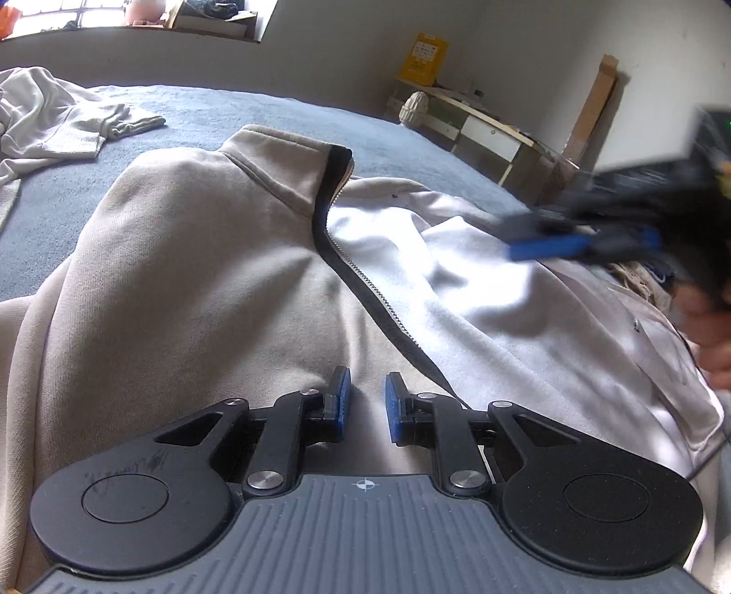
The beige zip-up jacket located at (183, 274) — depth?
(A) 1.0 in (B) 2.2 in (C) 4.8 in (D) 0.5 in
C
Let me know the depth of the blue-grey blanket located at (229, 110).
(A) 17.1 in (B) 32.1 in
A
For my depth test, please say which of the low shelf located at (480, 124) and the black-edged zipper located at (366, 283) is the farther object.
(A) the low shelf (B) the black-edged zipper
A
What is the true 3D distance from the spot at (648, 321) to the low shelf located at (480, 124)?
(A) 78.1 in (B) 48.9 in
B
